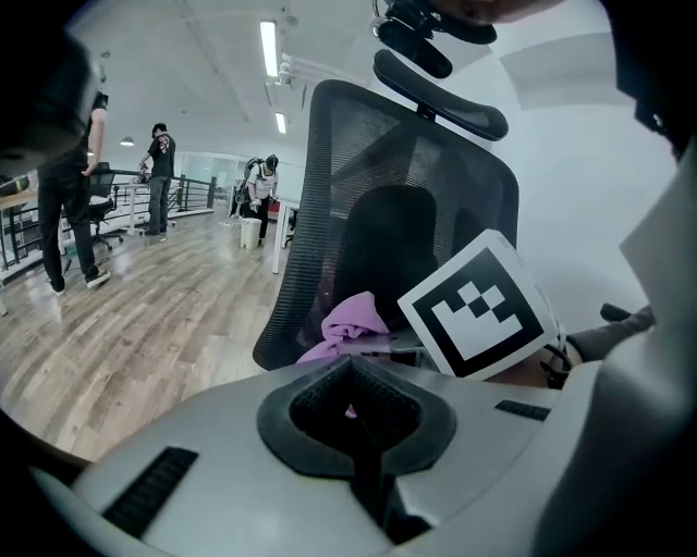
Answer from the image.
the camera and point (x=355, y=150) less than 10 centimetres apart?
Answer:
No
